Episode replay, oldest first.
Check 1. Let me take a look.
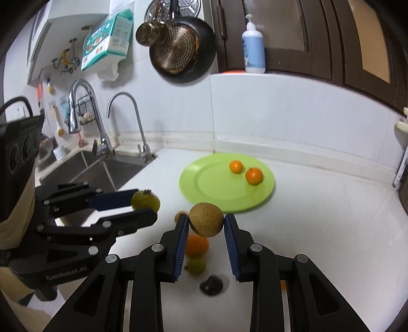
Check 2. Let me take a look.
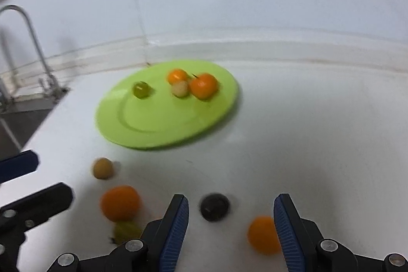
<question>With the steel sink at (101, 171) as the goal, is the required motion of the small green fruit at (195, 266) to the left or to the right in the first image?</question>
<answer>Left</answer>
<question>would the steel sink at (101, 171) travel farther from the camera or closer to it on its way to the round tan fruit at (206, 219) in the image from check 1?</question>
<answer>Closer</answer>
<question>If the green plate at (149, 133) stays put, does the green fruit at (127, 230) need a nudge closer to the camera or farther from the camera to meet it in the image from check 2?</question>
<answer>Farther</answer>
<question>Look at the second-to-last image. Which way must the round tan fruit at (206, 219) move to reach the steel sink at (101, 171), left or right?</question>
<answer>Left</answer>
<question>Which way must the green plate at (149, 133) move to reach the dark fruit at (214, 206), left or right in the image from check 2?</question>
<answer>Right</answer>
